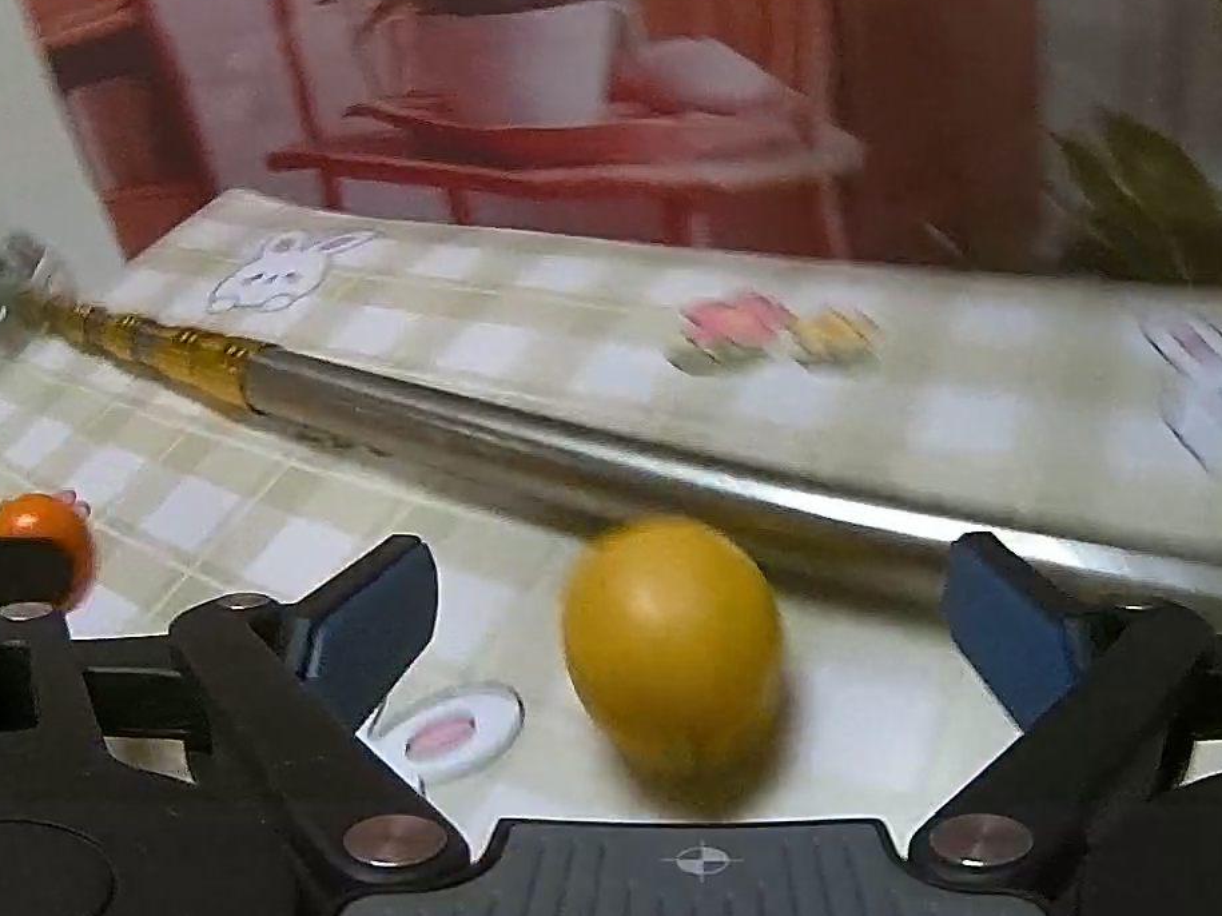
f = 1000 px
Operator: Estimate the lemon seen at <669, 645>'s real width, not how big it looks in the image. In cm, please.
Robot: Around 5.4 cm.
